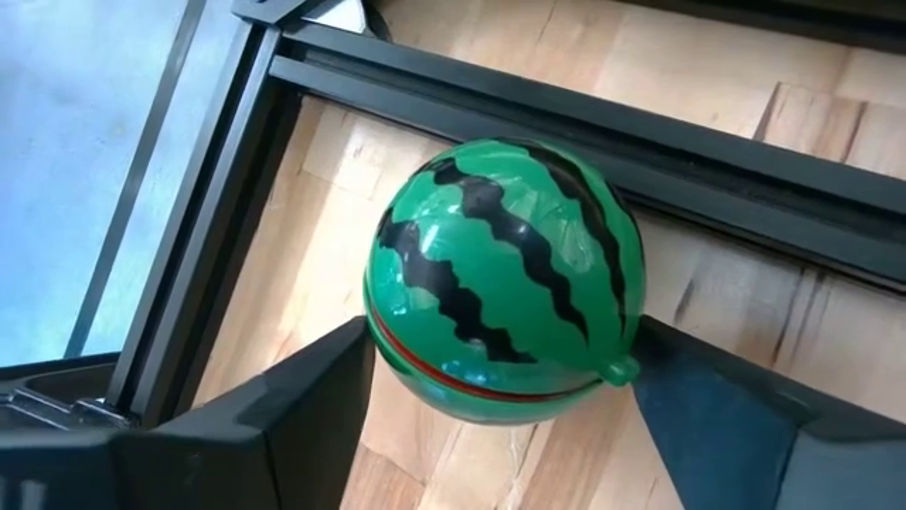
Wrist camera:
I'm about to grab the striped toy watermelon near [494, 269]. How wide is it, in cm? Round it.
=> around 6 cm
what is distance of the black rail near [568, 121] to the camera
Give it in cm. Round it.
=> around 12 cm
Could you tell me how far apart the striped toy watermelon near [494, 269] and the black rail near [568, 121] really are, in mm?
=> around 60 mm
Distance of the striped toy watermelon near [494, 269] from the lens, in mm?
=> around 79 mm
